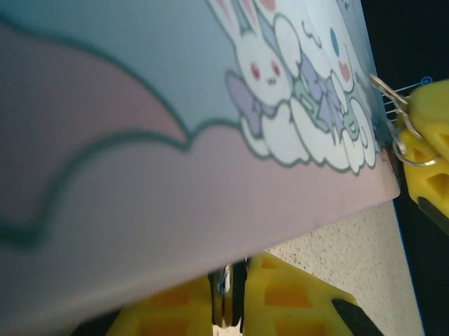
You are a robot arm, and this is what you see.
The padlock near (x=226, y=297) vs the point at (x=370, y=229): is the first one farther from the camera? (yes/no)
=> No
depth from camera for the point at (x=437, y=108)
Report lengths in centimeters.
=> About 8.3 centimeters from the camera.
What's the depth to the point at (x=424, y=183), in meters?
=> Roughly 0.099 meters from the viewpoint.
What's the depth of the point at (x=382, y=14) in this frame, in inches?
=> The point at (x=382, y=14) sits about 21.8 inches away.
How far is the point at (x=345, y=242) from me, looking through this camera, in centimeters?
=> Depth: 26.2 centimeters.
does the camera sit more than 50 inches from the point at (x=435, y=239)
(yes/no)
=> No
